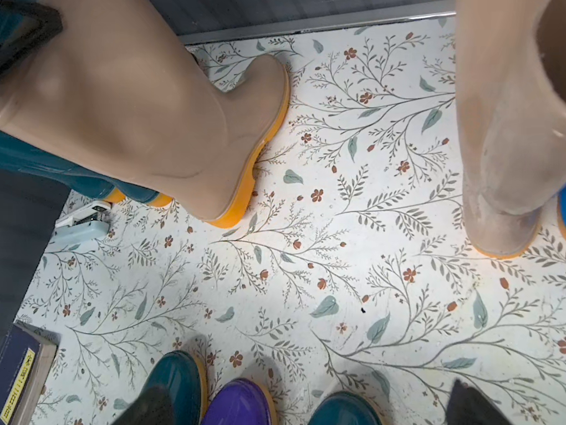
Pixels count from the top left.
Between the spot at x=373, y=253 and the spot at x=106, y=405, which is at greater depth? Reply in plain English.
The spot at x=106, y=405 is the farther one.

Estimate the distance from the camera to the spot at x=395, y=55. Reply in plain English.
Maybe 46.1 centimetres.

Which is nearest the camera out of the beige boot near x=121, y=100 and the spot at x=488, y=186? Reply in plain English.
The spot at x=488, y=186 is nearer.

